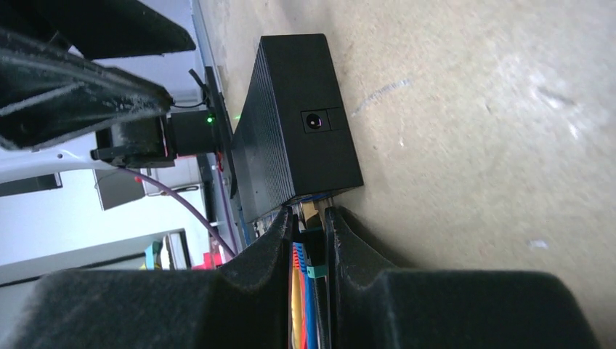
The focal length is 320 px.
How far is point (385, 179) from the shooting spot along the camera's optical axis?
4.35 inches

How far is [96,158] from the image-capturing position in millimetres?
370

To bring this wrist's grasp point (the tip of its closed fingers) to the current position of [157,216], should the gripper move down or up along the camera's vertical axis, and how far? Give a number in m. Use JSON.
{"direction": "down", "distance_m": 0.284}

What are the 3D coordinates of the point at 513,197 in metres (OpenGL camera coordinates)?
(0.043, -0.004, -0.067)

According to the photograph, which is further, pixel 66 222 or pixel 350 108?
pixel 66 222

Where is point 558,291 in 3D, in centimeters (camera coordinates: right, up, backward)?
(2.5, -1.2, -3.2)

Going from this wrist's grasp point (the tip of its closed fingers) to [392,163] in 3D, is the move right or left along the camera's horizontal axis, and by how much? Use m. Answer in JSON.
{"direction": "right", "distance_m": 0.028}

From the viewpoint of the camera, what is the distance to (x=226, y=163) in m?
0.43

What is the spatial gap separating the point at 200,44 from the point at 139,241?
8.193ft

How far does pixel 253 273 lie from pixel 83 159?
0.40 m

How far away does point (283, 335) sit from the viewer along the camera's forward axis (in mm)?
72

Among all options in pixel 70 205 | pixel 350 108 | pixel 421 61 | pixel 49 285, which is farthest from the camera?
pixel 70 205

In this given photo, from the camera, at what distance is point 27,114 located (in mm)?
153

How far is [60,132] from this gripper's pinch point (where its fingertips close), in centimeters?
13.7

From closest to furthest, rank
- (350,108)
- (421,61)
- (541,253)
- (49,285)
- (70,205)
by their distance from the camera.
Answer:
(49,285)
(541,253)
(421,61)
(350,108)
(70,205)

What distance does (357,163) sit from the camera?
12.3cm

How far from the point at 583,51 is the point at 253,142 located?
0.14 m

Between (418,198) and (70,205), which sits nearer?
(418,198)

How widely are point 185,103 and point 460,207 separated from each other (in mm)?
789

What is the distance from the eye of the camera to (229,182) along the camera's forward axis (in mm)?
418

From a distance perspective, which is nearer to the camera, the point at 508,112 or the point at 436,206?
the point at 508,112

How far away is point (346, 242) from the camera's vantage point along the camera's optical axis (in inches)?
3.85

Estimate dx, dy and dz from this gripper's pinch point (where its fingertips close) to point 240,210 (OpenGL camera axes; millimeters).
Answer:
(-98, -16, -277)

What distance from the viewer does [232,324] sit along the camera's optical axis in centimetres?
4.0

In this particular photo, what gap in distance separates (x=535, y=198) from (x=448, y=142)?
2.5 cm

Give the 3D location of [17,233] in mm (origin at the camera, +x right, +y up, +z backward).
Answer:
(-2188, -399, -2303)

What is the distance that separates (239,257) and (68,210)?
117.24 inches
